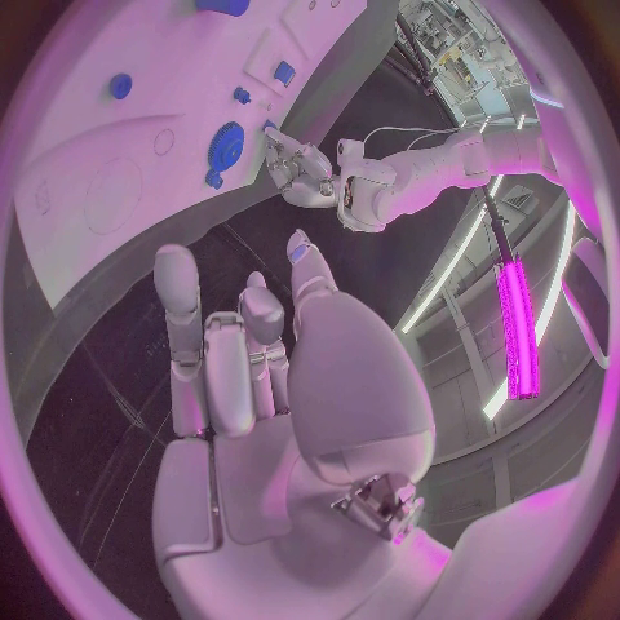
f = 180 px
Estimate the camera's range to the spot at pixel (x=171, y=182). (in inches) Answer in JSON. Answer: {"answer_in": 5.8}
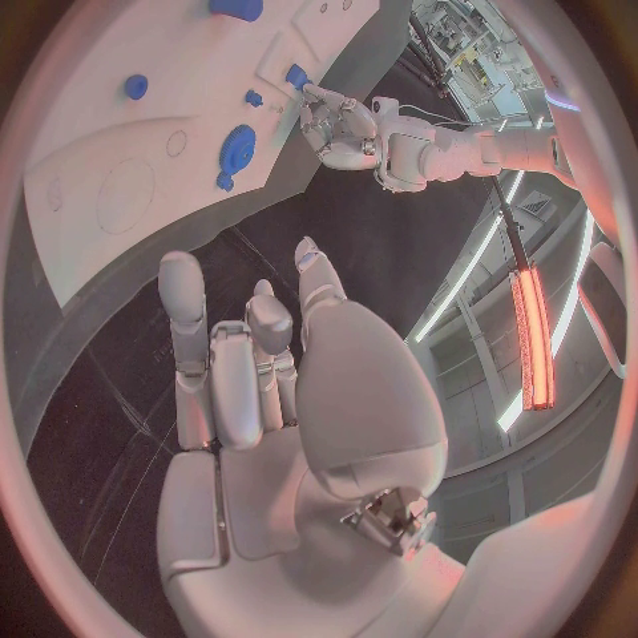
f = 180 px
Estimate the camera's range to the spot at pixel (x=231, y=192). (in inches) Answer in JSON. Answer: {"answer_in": 10.6}
